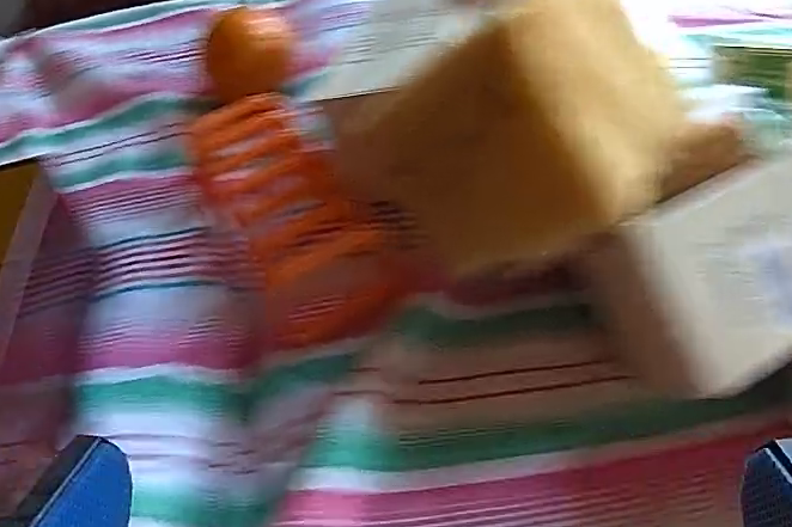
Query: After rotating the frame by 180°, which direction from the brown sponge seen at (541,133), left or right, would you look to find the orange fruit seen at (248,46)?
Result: right
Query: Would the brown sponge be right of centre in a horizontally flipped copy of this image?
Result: no
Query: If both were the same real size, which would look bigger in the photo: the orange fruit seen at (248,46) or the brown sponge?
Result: the brown sponge
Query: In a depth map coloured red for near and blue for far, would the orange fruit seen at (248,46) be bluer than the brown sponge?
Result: yes
